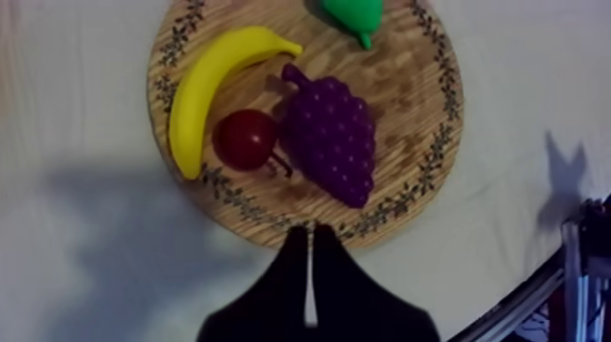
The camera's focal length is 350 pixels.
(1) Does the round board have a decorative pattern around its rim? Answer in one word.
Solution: Yes
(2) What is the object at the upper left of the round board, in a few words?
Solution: A yellow toy banana
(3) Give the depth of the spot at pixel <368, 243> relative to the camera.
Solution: 0.338 m
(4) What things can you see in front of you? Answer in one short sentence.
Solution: I see a banana, a red cherry-like fruit, a bunch of purple grapes and part of a green object on a round wooden board, with my dark gripper below.
